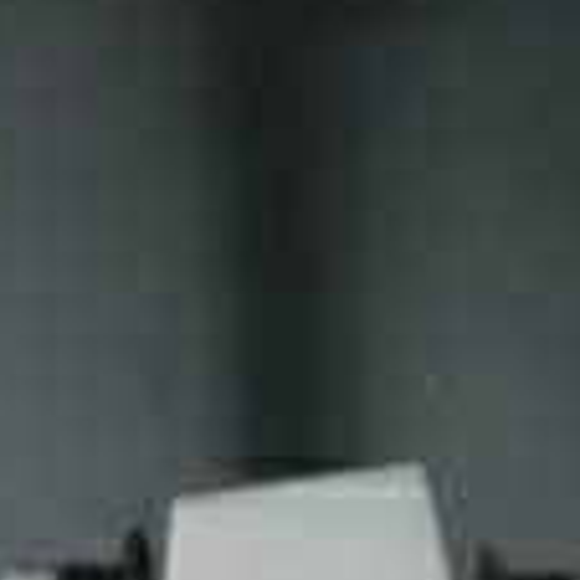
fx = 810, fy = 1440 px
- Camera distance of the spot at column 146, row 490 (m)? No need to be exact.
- About 0.14 m.
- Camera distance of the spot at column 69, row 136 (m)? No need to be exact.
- About 0.13 m.
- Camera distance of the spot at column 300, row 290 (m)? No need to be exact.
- About 0.13 m.
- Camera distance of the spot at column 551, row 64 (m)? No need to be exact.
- About 0.12 m.
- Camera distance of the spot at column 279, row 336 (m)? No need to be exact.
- About 0.13 m.
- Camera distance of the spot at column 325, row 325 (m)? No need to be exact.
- About 0.13 m.
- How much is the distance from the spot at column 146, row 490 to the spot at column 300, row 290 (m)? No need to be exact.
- Roughly 0.03 m in a straight line.
